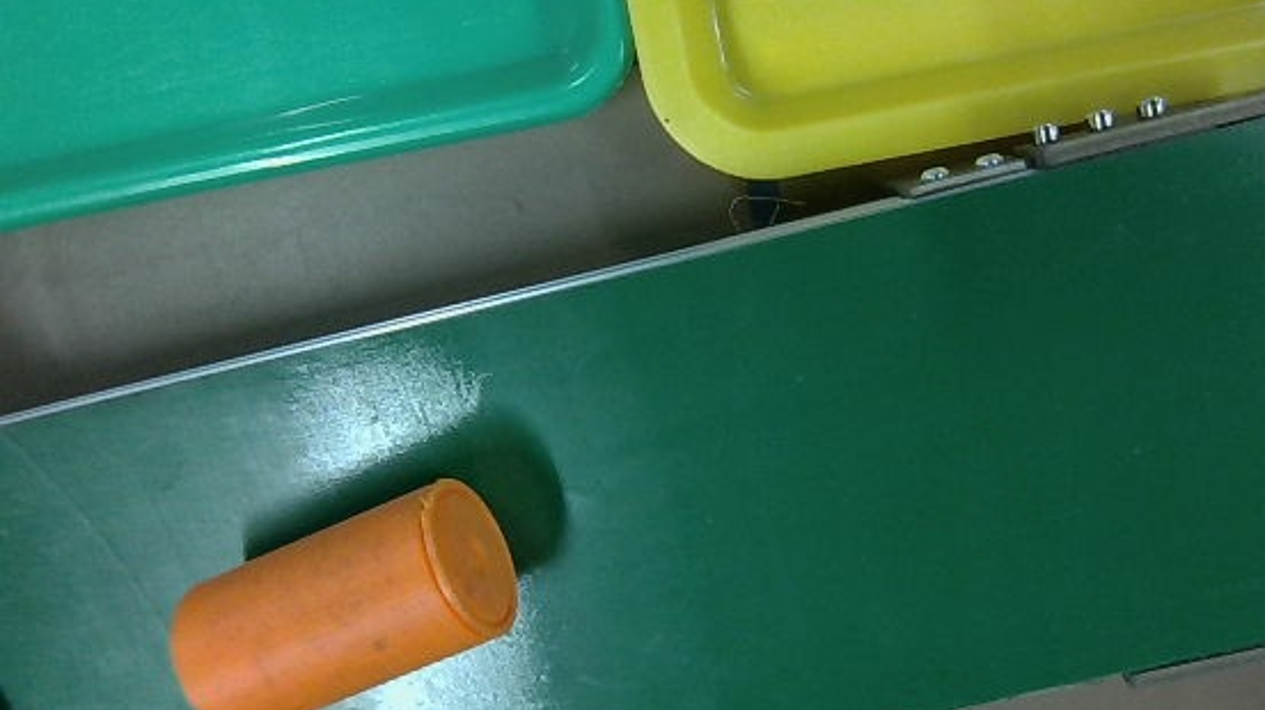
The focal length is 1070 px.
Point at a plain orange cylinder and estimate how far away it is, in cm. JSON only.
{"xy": [390, 592], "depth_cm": 27.6}
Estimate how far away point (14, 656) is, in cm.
32.1
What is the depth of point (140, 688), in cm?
32.4
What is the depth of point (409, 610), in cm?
27.5
